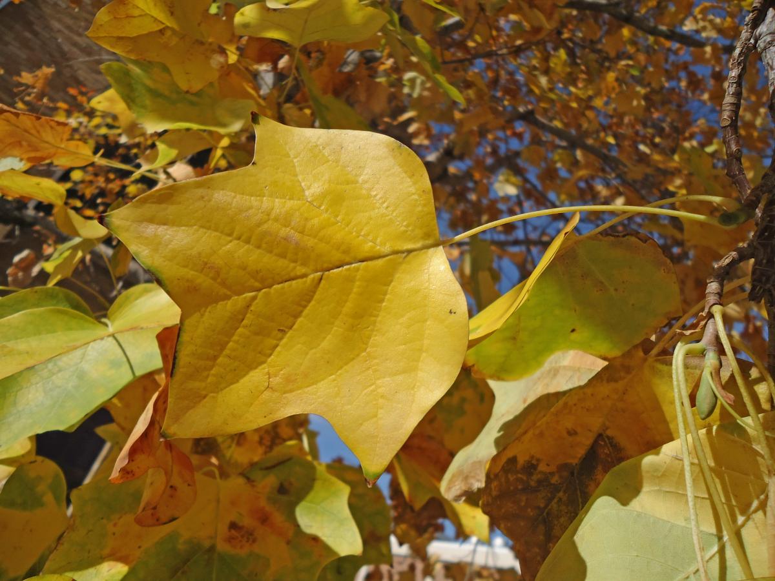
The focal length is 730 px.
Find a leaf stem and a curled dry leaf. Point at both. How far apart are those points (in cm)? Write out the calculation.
Leaf stem: pixel (580, 208), depth ≈ 27.1 cm
Curled dry leaf: pixel (157, 456), depth ≈ 28.9 cm
Difference across the image ≈ 18.9 cm
Depth difference = 28.9 - 27.1 = 1.8 cm
Straight-line distance = sqrt(difference across the image^2 + depth difference^2) = sqrt(18.9^2 + 1.8^2) = 19.0 cm
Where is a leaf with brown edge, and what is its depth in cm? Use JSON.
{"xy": [306, 290], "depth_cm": 25.1}
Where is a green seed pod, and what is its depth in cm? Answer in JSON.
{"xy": [706, 386], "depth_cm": 23.1}
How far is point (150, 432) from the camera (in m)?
0.277
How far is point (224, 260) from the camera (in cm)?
24.2
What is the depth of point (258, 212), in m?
0.248
